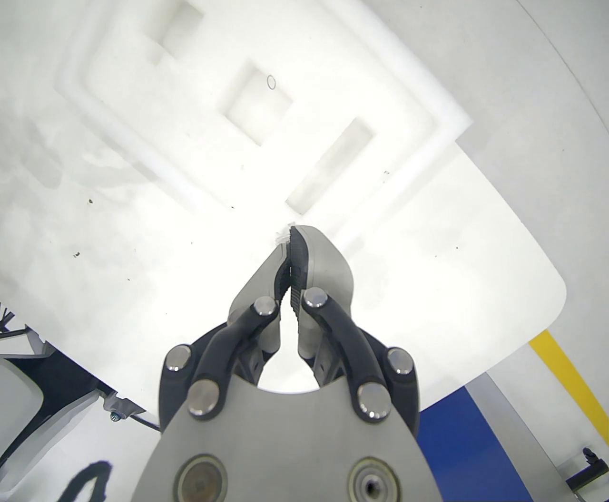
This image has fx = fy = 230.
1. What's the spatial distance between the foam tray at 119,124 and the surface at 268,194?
around 5.8 in
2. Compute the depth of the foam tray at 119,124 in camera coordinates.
around 7.7 in
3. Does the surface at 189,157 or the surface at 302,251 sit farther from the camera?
the surface at 189,157
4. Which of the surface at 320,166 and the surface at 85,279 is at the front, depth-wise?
the surface at 320,166
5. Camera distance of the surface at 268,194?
around 8.3 in
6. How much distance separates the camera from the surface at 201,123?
around 7.7 in
